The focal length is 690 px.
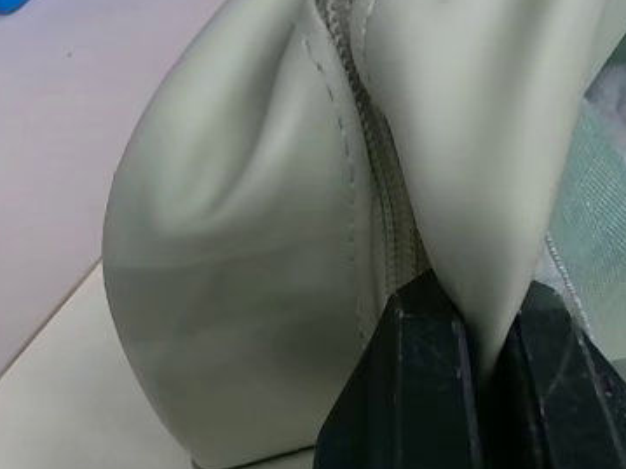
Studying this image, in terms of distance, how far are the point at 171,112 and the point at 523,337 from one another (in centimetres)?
6.0

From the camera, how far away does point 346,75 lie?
0.092 m

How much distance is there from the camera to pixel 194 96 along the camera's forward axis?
0.337 feet

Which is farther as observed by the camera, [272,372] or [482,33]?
[272,372]

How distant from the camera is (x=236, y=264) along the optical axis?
102 mm

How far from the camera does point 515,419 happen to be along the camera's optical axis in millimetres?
65

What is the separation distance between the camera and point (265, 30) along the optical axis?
0.106 meters

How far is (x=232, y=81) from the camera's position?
0.339 ft

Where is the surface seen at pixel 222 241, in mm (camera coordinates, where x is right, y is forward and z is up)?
(-13, 100, -1)

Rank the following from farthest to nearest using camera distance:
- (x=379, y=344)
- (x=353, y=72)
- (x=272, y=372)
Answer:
1. (x=272, y=372)
2. (x=353, y=72)
3. (x=379, y=344)

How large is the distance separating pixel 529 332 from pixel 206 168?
5.2 cm

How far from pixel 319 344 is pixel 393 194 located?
3.0cm

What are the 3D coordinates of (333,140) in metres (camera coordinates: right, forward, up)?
(0.003, 0.092, 0.012)

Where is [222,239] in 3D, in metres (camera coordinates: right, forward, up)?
(-0.013, 0.100, -0.001)

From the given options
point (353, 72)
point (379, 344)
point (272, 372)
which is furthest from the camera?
point (272, 372)

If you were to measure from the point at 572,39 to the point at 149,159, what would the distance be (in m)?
0.060

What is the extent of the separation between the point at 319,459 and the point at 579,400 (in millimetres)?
25

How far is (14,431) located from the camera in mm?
249

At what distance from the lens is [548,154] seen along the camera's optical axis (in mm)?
78

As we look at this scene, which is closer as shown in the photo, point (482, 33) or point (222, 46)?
point (482, 33)

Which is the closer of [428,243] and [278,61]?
[428,243]

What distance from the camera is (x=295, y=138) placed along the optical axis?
0.309 ft

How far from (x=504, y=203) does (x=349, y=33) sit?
0.033 metres
